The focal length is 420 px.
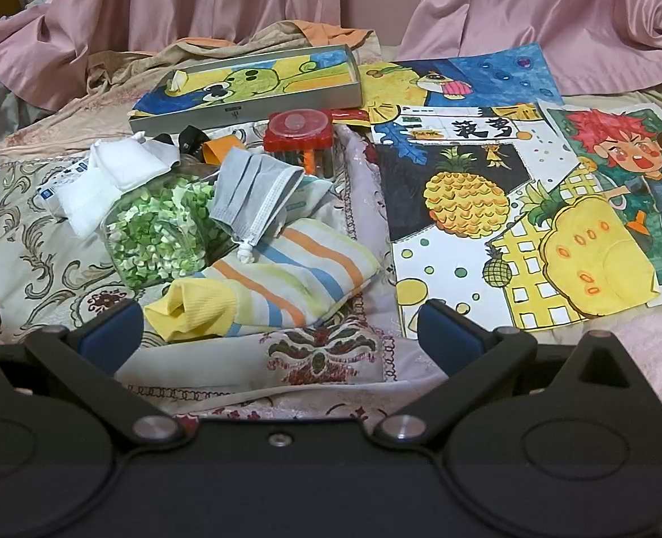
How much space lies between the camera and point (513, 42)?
73.6cm

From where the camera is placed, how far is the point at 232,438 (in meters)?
0.059

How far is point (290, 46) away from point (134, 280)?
69.4cm

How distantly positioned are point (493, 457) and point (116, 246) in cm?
43.4

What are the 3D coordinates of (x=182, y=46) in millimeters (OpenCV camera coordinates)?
(-327, -498, 816)

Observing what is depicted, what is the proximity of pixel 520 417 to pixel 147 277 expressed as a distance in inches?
16.38

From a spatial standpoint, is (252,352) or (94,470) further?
(252,352)

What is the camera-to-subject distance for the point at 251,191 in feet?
1.497

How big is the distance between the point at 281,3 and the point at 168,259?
2.383ft

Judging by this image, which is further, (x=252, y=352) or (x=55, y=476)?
(x=252, y=352)

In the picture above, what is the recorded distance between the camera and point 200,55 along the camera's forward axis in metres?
0.839

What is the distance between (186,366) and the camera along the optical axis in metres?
0.349

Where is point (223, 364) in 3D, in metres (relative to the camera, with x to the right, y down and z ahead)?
(-0.091, 0.083, 0.349)

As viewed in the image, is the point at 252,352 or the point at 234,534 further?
the point at 252,352

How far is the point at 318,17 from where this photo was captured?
83.4cm

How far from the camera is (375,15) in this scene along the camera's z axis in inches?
34.42

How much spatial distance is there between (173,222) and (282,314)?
15.0 centimetres

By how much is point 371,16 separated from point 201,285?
82.2cm

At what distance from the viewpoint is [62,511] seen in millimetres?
39

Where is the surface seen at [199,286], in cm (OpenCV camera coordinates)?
(-11.9, 1.7, 37.0)

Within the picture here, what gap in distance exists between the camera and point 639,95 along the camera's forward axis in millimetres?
701
